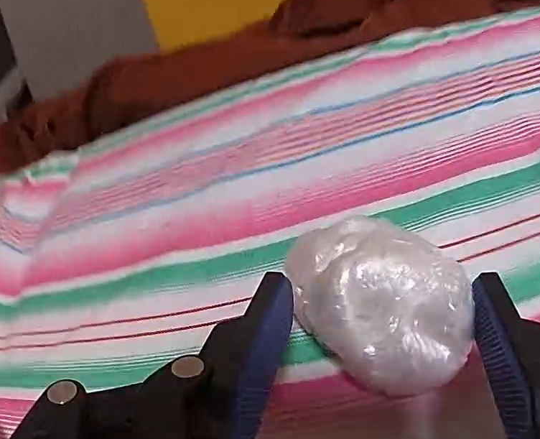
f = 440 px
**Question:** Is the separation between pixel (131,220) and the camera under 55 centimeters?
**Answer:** Yes

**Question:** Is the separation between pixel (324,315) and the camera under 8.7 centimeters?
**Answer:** No

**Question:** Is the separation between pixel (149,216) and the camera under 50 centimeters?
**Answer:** Yes

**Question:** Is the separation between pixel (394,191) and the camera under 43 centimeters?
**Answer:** Yes

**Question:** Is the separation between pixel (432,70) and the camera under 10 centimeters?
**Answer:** No

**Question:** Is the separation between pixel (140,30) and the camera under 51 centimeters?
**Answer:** No

